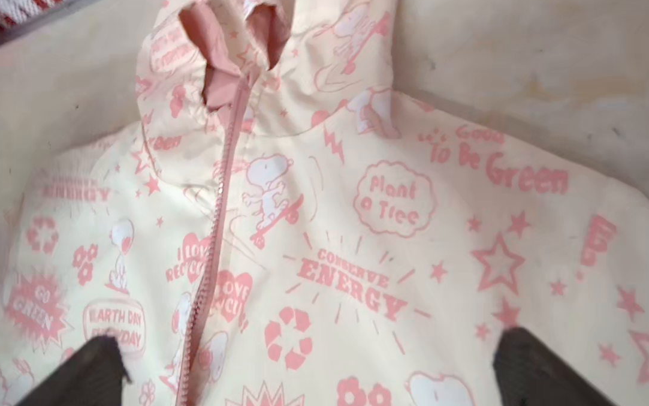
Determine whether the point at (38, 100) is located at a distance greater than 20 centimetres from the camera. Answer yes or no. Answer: yes
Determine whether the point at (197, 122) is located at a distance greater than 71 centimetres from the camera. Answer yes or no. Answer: no
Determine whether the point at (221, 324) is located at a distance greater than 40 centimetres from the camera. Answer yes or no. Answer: no
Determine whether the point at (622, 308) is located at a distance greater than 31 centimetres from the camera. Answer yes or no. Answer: no
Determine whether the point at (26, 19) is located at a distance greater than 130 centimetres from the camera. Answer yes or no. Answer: no
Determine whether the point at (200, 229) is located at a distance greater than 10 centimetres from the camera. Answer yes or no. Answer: yes
